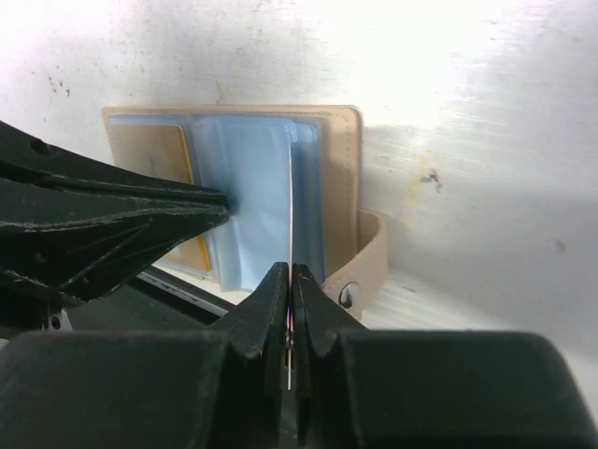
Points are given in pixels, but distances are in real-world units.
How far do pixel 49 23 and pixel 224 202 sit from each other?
159 mm

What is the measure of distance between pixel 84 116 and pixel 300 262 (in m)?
0.175

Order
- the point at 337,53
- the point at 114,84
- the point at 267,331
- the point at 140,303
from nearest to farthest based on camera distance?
the point at 267,331 < the point at 337,53 < the point at 114,84 < the point at 140,303

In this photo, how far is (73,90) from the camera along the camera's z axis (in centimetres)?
23.0

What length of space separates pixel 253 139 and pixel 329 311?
0.097 m

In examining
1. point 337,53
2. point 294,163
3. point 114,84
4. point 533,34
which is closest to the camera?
point 533,34

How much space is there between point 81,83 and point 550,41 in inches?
9.37

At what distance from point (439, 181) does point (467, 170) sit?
1.0cm

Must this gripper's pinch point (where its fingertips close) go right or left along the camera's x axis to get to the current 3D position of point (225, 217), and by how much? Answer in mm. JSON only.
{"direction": "left", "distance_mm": 32}

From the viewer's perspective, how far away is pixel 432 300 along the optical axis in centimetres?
15.3

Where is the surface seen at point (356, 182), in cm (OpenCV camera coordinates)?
(2.4, -1.6, 14.9)

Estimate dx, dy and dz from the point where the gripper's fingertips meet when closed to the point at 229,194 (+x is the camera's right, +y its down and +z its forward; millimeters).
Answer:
(-31, -33, 35)

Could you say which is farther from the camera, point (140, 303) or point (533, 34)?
point (140, 303)

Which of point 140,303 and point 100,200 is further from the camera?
point 140,303

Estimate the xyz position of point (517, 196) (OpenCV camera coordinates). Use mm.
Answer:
(73, -9, 121)

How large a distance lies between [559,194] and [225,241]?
14.8 centimetres

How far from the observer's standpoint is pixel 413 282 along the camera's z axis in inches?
6.09

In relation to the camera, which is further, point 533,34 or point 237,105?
point 237,105

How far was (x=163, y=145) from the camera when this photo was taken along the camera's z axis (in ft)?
0.630

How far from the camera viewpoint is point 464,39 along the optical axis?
0.365 ft

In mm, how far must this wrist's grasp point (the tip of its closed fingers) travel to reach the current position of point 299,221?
25

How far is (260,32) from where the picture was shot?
0.147m

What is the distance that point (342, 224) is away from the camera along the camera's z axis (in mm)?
159

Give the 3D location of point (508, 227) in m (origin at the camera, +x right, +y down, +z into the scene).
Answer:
(0.073, 0.002, 0.126)

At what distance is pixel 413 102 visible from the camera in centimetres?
12.6

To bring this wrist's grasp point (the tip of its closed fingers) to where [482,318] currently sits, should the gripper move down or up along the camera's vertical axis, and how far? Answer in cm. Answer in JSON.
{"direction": "down", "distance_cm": 1.9}

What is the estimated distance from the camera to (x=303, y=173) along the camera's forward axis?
156 mm
